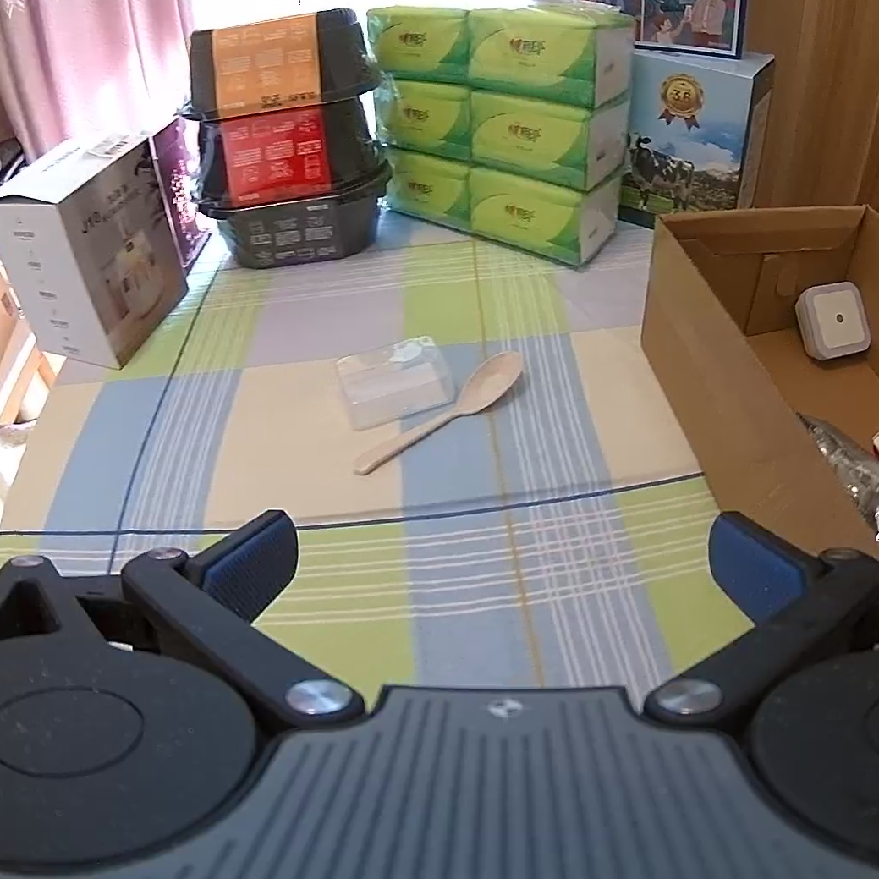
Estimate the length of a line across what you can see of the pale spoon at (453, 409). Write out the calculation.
Physical size ≈ 15.1 cm
Endpoints: (375, 469), (521, 358)
Size in pixels = sqrt((521 - 375)^2 + (469 - 358)^2) = 183 px
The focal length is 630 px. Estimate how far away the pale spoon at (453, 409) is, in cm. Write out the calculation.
Distance = focal length * physical size / size in pixels = 630 * 15.1 / 183 = 52.0 cm
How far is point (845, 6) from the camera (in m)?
0.68
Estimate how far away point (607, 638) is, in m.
0.36
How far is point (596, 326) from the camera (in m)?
0.59
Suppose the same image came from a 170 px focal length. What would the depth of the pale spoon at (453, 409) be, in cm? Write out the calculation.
Distance = focal length * physical size / size in pixels = 170 * 15.1 / 183 = 14.0 cm
